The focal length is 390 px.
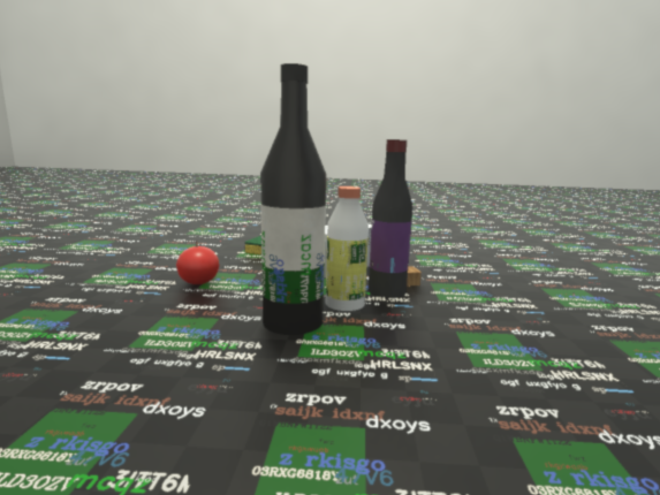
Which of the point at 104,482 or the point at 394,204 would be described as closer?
the point at 104,482

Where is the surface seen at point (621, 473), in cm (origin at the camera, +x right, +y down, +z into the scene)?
(20.4, 15.8, 26.6)

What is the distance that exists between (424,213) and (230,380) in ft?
3.800

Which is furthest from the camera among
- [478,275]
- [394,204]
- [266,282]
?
[478,275]

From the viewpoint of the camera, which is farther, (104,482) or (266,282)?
(266,282)

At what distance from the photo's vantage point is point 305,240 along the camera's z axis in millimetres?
434

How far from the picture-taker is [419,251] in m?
0.861

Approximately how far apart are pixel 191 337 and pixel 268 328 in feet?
0.285

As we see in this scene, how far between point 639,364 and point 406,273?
29.3 cm

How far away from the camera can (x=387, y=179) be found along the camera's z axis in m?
0.556

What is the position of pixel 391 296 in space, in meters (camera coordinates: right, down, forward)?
(0.092, 0.074, 0.580)

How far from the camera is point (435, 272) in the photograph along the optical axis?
0.713 m

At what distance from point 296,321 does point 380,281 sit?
0.172 meters

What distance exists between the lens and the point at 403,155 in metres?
0.549

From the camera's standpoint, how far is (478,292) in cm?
61.2

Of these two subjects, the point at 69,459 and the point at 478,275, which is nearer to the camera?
the point at 69,459

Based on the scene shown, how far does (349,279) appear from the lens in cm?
52.0

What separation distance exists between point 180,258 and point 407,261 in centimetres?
34.5

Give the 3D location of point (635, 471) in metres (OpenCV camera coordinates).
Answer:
(0.215, 0.158, 0.268)

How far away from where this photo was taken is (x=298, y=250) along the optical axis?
0.435 m

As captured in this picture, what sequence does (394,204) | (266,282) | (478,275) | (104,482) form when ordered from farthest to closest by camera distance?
1. (478,275)
2. (394,204)
3. (266,282)
4. (104,482)

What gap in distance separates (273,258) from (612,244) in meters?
0.963

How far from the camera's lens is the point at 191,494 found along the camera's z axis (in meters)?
0.247
